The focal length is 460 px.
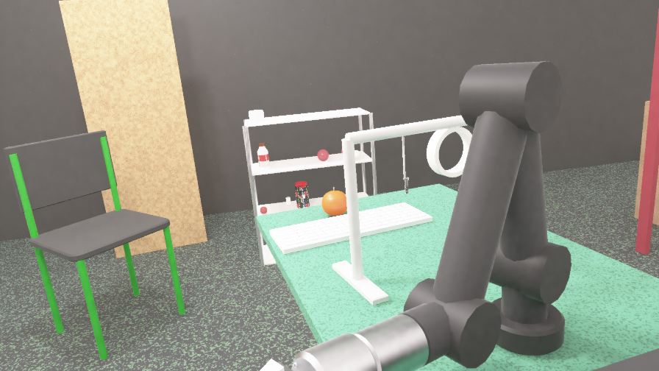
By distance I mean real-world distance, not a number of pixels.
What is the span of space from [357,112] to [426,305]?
2106mm

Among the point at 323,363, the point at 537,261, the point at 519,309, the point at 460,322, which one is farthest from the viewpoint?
the point at 519,309

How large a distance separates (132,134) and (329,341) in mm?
2622

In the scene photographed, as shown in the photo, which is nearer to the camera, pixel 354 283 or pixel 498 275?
pixel 498 275

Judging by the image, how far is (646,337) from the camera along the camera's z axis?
610 millimetres

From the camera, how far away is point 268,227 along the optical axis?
1.142 m

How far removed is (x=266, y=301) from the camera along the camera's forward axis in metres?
2.207

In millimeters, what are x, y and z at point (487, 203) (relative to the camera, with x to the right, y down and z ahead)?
(172, 20, 503)

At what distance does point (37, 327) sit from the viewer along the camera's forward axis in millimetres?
2157

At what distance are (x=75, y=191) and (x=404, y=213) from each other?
165.1 centimetres

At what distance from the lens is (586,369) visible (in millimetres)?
562

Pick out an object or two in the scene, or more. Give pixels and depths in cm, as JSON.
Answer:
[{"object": "keyboard", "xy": [339, 227], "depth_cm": 104.8}]

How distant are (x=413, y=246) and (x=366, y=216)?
17.7 cm

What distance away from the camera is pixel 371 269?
872mm

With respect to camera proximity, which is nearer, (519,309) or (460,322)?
(460,322)

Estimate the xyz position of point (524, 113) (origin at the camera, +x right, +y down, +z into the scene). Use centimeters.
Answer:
(20.0, -7.4, 47.8)

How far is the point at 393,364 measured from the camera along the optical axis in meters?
0.441

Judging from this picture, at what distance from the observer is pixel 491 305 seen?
509mm
